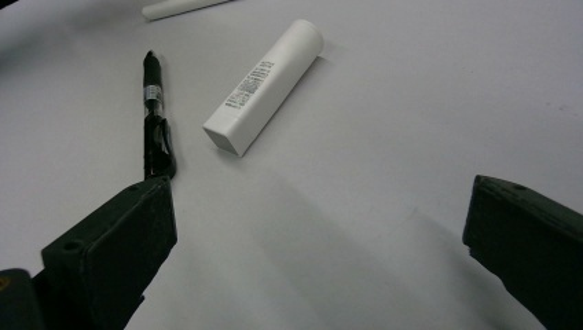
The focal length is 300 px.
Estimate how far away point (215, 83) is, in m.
0.203
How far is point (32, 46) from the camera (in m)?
0.336
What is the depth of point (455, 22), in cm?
17.8
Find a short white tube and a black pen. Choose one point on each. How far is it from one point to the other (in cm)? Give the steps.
Short white tube: pixel (234, 127), depth ≈ 14.7 cm
Black pen: pixel (158, 154), depth ≈ 16.3 cm
Gap in the image plane ≈ 4.6 cm
Depth gap = 16.3 - 14.7 = 1.6 cm
Total distance = sqrt(gap in the image plane^2 + depth gap^2) = sqrt(4.6^2 + 1.6^2) = 4.9 cm
